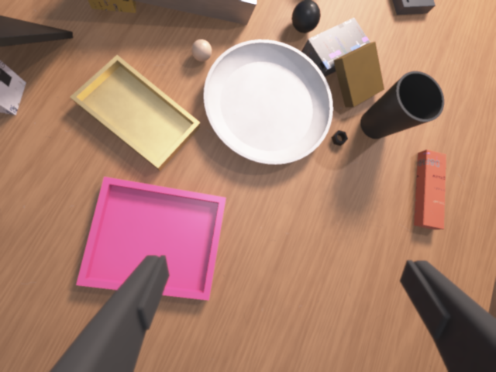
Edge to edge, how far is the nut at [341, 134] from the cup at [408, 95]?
about 3.4cm
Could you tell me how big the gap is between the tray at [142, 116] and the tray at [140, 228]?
about 2.1cm
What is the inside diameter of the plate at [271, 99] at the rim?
about 17.4cm
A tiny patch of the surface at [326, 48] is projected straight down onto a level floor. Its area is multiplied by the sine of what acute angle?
about 90°
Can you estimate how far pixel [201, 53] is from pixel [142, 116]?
about 11.6cm
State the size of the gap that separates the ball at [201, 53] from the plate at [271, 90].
about 1.4cm
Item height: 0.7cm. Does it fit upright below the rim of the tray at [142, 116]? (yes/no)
yes
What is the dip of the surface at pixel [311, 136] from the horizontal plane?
about 33°
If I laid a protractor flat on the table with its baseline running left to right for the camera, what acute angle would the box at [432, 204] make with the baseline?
about 80°
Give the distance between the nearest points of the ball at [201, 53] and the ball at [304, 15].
about 13.3cm
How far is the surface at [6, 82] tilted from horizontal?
about 90°
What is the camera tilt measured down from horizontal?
about 76°
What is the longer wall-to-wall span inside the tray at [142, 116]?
about 12.6cm
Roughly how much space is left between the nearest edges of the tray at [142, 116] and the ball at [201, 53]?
about 7.0cm
